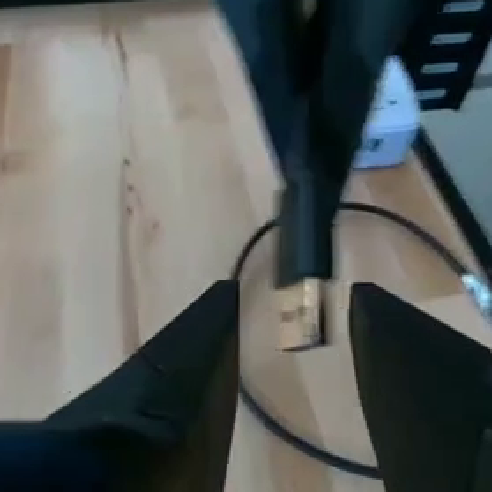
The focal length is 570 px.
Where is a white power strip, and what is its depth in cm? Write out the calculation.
Position in the image: (394, 115)
Endpoints: (380, 166), (407, 74)
Span in the image = √((407 − 380)² + (166 − 74)²) = 96 px
Real span ≈ 7.8 cm
Distance = focal length × real span / span in the image = 570 × 7.8 / 96 = 46.3 cm
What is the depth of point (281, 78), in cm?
12.5
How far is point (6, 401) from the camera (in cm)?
31.2
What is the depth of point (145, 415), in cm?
5.9
